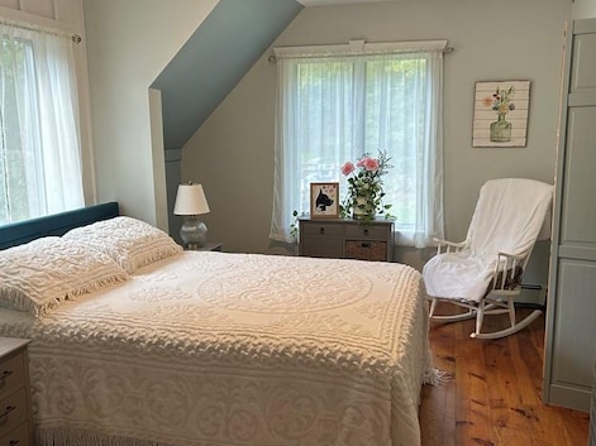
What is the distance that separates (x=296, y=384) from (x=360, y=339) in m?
0.29

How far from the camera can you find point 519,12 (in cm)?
442

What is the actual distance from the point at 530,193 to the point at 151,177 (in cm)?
276

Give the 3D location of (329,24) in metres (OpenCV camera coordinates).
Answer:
(0.26, -1.65, 4.79)

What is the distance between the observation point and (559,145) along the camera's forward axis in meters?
2.79

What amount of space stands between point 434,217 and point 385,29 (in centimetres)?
159

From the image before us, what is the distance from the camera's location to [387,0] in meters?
4.62

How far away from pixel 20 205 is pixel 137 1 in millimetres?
1522

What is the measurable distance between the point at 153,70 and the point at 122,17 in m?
0.41

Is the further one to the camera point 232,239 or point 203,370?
point 232,239

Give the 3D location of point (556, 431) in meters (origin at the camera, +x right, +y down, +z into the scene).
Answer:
(1.23, 1.00, 2.72)

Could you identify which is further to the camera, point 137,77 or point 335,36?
point 335,36

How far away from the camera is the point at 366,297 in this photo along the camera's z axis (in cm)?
264

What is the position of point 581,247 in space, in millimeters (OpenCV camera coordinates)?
(1384, 118, 2804)

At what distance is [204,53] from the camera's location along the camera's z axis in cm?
407

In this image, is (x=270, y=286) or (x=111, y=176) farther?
(x=111, y=176)

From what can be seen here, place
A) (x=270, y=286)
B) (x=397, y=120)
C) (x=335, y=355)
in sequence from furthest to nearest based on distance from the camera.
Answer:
(x=397, y=120) → (x=270, y=286) → (x=335, y=355)

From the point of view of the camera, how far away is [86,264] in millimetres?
2804

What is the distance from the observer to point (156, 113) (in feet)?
13.1

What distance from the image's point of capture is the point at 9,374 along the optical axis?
7.07 ft

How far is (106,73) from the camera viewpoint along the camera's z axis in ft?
12.9

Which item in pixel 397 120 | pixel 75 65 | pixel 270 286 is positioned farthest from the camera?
pixel 397 120

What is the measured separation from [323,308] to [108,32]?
8.48 ft
